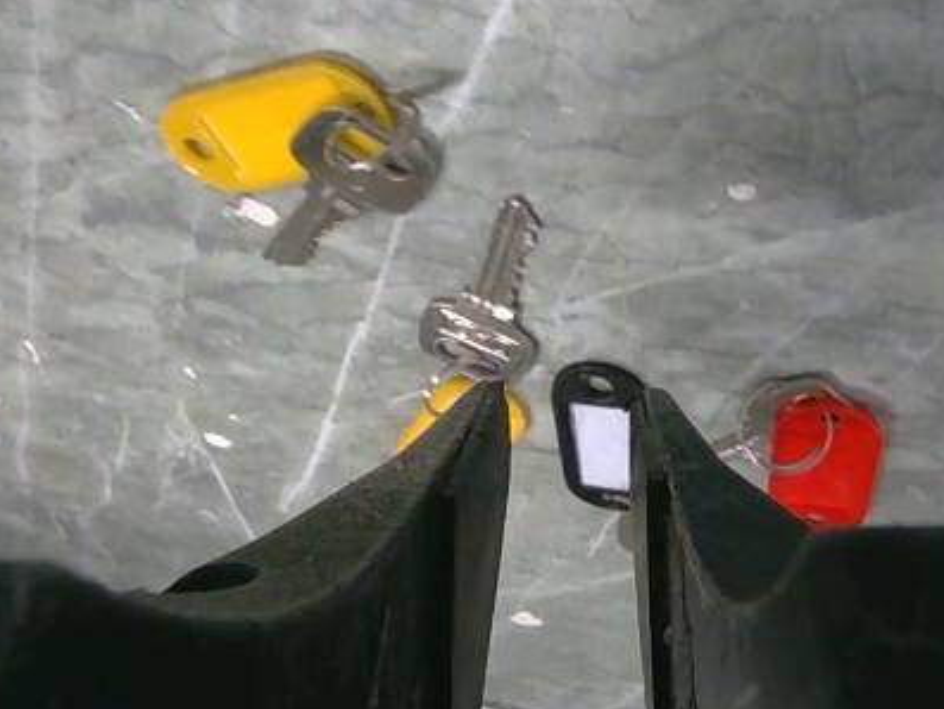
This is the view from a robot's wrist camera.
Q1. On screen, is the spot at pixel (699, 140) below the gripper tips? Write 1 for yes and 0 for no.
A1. 0

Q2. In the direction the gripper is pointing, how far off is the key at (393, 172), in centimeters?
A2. 4.3 centimeters

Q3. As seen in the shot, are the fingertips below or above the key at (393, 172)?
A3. below

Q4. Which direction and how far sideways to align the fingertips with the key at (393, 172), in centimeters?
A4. 3.6 centimeters left

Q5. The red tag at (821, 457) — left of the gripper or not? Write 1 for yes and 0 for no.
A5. 0

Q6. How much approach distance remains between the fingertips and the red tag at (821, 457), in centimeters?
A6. 1.4 centimeters

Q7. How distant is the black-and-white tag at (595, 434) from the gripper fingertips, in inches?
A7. 2.4 inches

